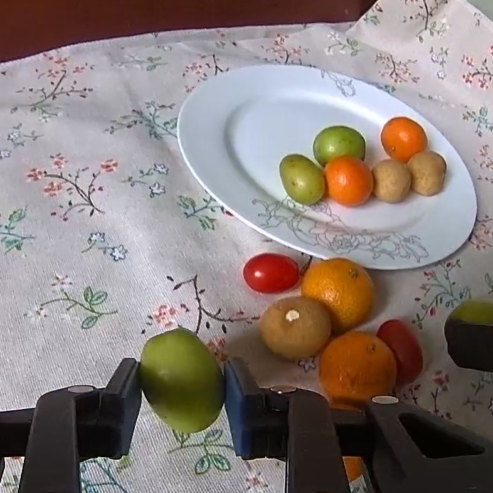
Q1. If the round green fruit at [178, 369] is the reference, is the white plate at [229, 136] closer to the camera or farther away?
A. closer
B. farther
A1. B. farther

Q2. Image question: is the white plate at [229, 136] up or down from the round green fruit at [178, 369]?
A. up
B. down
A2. A. up

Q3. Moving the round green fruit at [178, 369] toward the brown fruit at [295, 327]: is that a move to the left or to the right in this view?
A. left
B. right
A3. B. right

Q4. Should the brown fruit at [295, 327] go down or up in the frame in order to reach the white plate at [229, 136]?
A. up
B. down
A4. A. up

